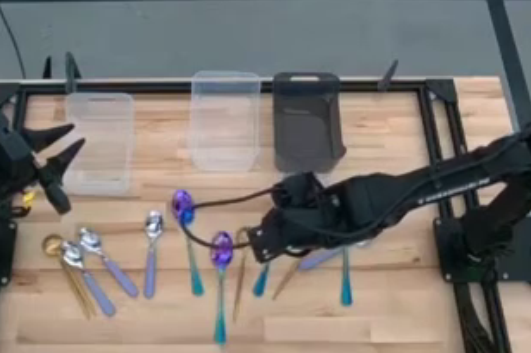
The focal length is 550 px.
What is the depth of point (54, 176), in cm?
80.8
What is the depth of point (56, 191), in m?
0.79
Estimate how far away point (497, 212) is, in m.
0.84
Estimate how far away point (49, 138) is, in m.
0.85
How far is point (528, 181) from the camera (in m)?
0.66
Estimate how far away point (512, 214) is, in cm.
80.5
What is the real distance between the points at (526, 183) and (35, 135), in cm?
67.3
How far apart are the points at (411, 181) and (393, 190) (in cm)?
2.4
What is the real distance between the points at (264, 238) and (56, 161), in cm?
33.3
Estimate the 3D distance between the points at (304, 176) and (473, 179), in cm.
25.6
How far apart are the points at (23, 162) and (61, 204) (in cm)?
7.9
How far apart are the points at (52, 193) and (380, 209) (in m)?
0.45
